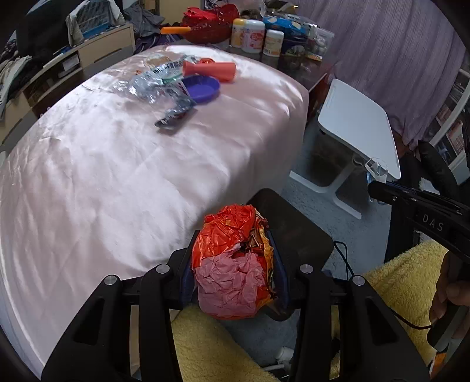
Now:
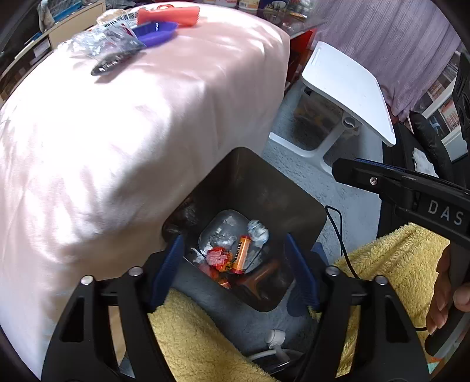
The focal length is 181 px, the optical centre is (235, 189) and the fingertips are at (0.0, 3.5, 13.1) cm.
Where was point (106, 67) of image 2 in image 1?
[167, 120]
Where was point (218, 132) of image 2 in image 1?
[254, 181]
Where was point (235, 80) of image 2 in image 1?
[268, 142]
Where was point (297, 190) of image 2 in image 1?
[310, 225]
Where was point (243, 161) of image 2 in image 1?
[267, 200]
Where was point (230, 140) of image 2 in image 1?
[259, 184]
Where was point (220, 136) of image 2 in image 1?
[254, 183]
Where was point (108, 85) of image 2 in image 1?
[172, 139]
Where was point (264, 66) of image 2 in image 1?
[288, 125]
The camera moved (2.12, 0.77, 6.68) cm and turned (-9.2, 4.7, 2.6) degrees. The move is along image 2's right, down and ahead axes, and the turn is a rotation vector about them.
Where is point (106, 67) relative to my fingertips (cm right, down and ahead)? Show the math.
Match in image 1: (167, 120)
Lens distortion: too large to triangulate
Depth ~ 10.9 cm
Right of the camera ~ -12.2 cm
Down from the camera ~ -11.5 cm
Offset = (right, down, depth) - fingertips = (-12.2, -11.5, 10.9) - (0.0, 3.5, 13.1) = (-12.2, -15.0, -2.2) cm
If I closed now, would that point be between the fingertips? no
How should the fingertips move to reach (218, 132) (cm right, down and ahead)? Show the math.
Match in image 1: (254, 181)
Lens distortion: small
With the camera's turn undone = (254, 181) rotated by (9.2, -4.7, -2.6) degrees = (238, 151)
Shift in x = 238 - 218 = 20 px
Pixels from centre = 238 - 235 = 3 px
Depth = (focal length * move right - pixels from centre * move ahead) / shift = (181 * 2.12 - 3 * 6.68) / 20 = (383.72 - 20.04) / 20 = 363.68 / 20 = 18.2 cm
Right of the camera ~ -1.8 cm
Down from the camera ~ -6.0 cm
Offset = (right, down, depth) - fingertips = (-1.8, -6.0, 18.2) - (0.0, 3.5, 13.1) = (-1.8, -9.5, 5.1) cm
If I closed now, would that point be between the fingertips? no
